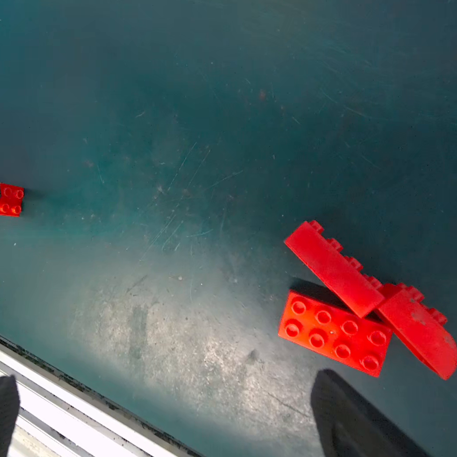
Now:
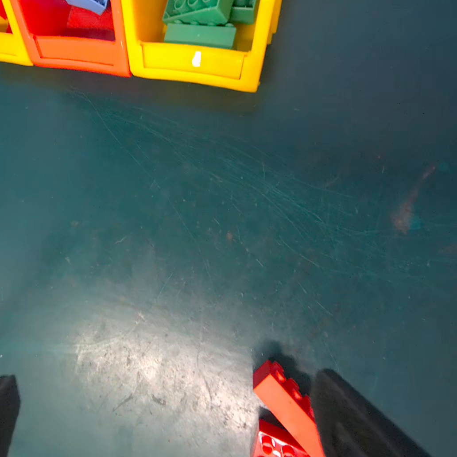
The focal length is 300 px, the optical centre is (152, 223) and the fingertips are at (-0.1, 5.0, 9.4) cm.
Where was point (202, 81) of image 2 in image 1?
out of view
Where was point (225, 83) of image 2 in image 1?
out of view
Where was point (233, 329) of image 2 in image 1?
[262, 195]
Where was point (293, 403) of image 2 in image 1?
[334, 260]
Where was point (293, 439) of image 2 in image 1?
[332, 296]
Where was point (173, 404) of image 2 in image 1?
[192, 281]
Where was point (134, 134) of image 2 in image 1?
[162, 0]
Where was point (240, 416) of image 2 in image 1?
[267, 287]
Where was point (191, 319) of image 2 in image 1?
[215, 189]
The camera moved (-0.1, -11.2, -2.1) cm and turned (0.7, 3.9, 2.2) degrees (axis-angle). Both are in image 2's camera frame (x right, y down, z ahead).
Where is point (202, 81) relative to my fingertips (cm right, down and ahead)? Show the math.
Same point in image 1: out of view, so can't triangulate
Depth ≈ 27.2 cm
Right of the camera ≈ 4.6 cm
Down from the camera ≈ -12.0 cm
From the fingertips = (right, down, depth) - fingertips = (4.6, -12.0, 27.2) - (-0.1, 5.0, 9.4) = (4.7, -17.0, 17.8) cm
Is that point where the fingertips would close? no
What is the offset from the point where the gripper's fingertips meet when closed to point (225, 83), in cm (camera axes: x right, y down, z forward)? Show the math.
Same point in image 1: out of view, so can't triangulate
Depth ≈ 26.4 cm
Right of the camera ≈ 6.4 cm
Down from the camera ≈ -11.5 cm
From the fingertips = (right, down, depth) - fingertips = (6.4, -11.5, 26.4) - (-0.1, 5.0, 9.4) = (6.5, -16.5, 17.0) cm
Is that point where the fingertips would close? no
